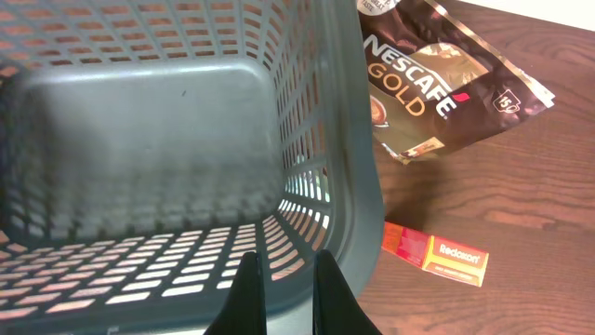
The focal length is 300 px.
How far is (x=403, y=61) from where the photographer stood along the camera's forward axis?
1.056ft

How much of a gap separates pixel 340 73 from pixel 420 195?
1.133 ft

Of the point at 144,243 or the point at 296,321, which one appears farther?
the point at 144,243

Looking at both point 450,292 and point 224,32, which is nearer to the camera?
point 224,32

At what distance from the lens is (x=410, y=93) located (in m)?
0.346

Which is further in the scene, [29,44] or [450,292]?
[450,292]

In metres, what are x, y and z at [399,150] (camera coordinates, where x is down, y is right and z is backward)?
(-0.022, 0.144, -0.416)

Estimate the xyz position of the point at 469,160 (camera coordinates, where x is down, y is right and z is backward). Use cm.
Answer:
(-0.9, 27.9, -47.8)

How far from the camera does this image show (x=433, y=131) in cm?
35.0

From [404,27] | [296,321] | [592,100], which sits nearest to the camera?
[296,321]

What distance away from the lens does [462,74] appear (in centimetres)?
29.7

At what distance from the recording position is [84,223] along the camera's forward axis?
0.392 metres

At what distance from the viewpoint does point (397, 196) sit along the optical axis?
0.463m

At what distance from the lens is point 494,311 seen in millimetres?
463

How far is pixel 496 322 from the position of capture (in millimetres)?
462

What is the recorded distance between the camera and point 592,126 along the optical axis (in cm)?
50.0

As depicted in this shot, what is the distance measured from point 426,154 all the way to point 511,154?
0.209 metres

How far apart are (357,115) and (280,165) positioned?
0.814ft

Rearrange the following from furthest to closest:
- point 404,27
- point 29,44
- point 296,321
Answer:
1. point 29,44
2. point 404,27
3. point 296,321

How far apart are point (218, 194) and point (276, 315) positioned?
0.269 metres

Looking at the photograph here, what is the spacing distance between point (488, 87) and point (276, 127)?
0.823 ft

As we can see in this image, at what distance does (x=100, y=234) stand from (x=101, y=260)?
4.07 inches

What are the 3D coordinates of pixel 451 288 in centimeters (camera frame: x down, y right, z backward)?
(18.7, 24.1, -46.0)
